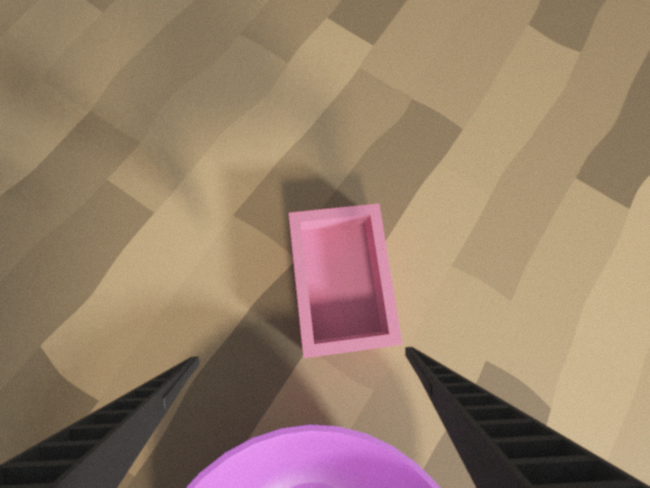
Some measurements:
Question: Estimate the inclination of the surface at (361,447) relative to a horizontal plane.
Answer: ~57 degrees

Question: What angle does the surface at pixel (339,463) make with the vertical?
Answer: ~53 degrees

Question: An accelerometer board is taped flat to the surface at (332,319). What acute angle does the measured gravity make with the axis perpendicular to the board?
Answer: ~0 degrees

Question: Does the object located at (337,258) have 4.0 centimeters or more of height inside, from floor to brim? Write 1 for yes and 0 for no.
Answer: 0

